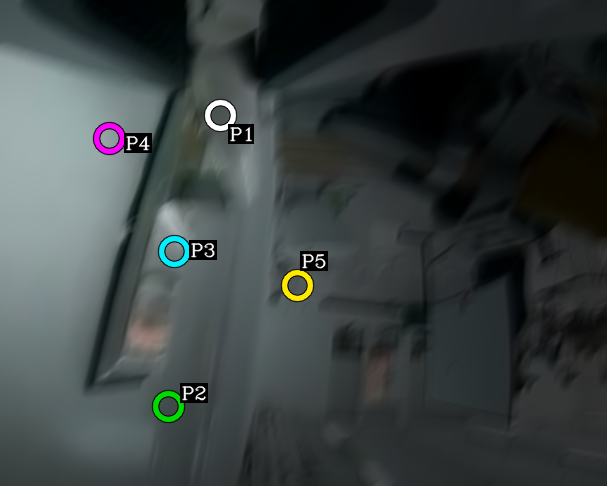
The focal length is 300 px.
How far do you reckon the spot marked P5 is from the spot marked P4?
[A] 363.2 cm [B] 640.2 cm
[A] 363.2 cm
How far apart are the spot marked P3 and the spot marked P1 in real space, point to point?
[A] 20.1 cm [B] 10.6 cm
[B] 10.6 cm
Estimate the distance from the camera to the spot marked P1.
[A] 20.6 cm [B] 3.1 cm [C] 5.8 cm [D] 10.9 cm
[D] 10.9 cm
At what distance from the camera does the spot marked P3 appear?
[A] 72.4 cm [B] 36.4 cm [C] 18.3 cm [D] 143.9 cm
[C] 18.3 cm
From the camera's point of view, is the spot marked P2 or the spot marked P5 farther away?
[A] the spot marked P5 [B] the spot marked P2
[A] the spot marked P5
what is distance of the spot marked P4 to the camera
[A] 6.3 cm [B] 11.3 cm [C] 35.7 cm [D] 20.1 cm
[B] 11.3 cm
